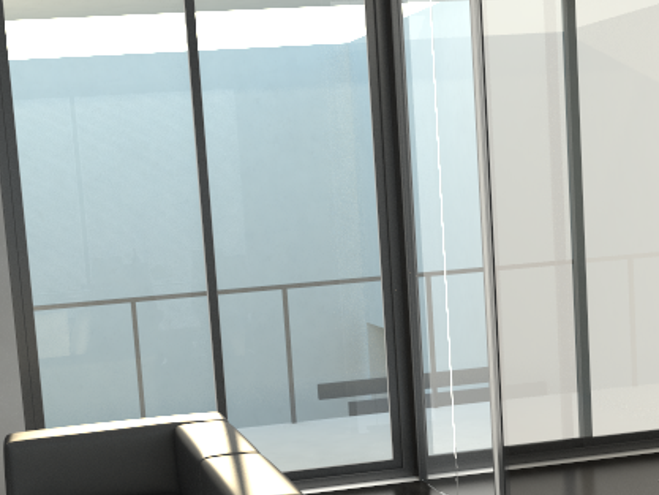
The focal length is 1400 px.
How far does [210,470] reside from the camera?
187 inches

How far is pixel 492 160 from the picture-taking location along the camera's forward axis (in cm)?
593

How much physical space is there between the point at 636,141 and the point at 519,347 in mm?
1393

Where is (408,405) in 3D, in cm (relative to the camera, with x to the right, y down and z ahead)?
(42, 84, 740)

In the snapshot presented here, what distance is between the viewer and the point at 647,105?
4.51 metres

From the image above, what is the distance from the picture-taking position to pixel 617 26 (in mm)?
4693

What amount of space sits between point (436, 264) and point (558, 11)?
1.91 m

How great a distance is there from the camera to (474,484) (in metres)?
6.47

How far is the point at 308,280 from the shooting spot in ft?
23.9

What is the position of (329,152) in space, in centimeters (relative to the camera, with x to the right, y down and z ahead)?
(0, -48, 729)

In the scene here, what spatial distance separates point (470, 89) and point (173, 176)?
1.69m

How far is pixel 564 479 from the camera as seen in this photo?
5.37 meters

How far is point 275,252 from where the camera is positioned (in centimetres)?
724

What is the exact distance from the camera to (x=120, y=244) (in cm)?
703

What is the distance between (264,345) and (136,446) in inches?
66.1

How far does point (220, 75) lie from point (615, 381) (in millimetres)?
3053

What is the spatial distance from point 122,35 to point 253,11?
0.67m

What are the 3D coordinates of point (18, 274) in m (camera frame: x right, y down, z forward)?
(-1.53, 0.13, 6.91)
